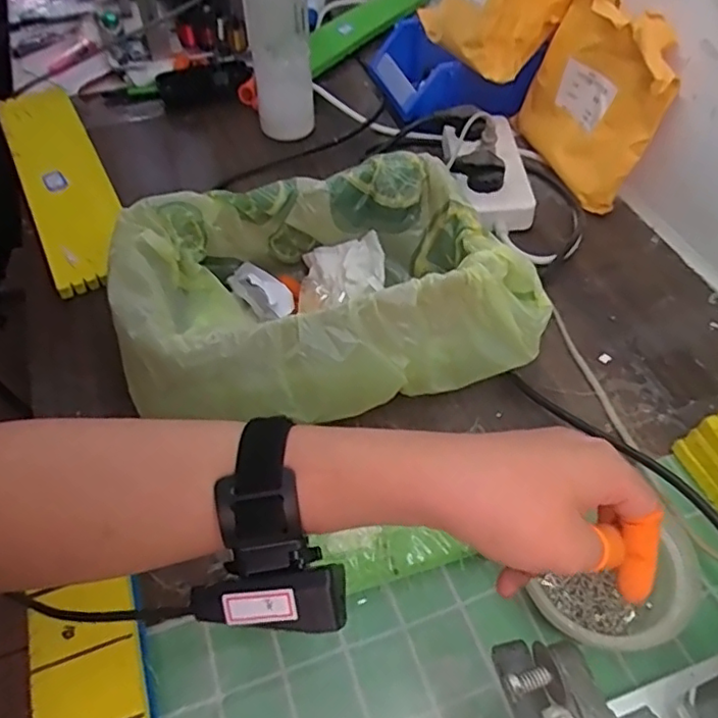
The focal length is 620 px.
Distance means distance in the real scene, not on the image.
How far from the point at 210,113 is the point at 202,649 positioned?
0.579m

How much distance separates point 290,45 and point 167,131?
0.170 m

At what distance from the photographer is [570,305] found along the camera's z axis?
548 millimetres

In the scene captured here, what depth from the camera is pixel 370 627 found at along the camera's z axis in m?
0.379

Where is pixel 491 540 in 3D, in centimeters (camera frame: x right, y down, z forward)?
(5.8, 7.9, 27.2)

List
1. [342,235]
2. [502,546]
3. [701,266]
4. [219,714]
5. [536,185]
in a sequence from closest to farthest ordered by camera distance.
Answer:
[502,546]
[219,714]
[342,235]
[701,266]
[536,185]

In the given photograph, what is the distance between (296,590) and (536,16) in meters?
0.592

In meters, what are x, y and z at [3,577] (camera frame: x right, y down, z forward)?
(-0.157, 0.097, 0.275)

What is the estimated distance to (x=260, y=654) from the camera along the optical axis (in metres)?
0.370

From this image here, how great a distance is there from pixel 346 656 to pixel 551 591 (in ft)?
0.423

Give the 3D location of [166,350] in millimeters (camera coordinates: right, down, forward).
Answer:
(-118, -5, 382)

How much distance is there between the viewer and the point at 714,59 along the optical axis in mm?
512

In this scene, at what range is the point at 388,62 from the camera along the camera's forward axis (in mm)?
712

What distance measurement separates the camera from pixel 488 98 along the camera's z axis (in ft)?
2.242

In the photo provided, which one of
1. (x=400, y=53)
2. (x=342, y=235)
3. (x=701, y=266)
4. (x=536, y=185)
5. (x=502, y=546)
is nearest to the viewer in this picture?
(x=502, y=546)

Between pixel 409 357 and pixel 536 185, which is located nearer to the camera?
pixel 409 357

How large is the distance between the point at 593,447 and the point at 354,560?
17.1 centimetres

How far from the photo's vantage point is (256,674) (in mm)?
364

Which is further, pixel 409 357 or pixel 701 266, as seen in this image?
pixel 701 266

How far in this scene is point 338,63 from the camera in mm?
784

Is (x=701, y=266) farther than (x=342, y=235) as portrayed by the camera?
Yes

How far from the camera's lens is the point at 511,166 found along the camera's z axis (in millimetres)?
618

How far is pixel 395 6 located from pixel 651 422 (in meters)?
0.681
